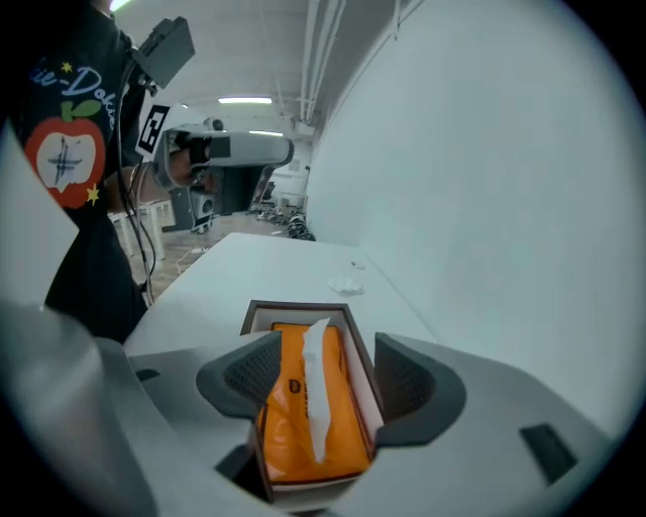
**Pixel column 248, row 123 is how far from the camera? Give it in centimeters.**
443.8 cm

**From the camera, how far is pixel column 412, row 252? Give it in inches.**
15.3 in

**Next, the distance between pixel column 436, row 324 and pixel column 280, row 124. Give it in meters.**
7.077 m

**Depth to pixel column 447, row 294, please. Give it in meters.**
0.265 m

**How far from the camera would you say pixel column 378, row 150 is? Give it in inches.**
23.9 in

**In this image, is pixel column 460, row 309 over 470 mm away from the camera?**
no

